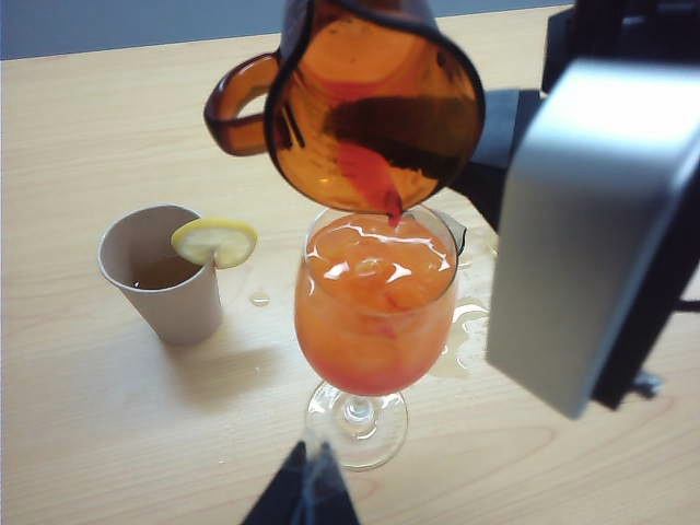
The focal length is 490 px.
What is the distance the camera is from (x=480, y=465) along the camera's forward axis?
349 mm

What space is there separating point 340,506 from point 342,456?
0.287 metres

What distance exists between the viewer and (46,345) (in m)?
0.387

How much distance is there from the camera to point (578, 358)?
9.0cm

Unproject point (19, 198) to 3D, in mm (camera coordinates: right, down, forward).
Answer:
(-325, -62, 476)

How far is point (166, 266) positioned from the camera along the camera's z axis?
38.7 centimetres

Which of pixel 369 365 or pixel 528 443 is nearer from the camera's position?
pixel 369 365

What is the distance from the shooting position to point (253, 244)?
0.336 metres

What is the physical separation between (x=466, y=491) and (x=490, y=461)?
28mm

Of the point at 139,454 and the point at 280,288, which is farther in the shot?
the point at 280,288

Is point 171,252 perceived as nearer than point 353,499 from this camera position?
No

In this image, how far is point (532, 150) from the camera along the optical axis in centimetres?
6.8

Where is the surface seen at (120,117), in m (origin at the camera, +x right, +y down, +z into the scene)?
(-0.265, -0.162, 0.554)

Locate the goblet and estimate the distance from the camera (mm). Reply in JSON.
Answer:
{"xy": [372, 295], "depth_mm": 201}

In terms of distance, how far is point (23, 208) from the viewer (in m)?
0.469

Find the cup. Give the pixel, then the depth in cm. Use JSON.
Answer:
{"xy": [372, 103], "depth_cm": 14.4}

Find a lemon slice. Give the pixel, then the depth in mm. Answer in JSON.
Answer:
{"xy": [216, 237], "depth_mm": 323}

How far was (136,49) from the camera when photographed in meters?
0.634

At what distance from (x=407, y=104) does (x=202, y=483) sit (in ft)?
0.974

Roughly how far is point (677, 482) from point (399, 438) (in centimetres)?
19.7
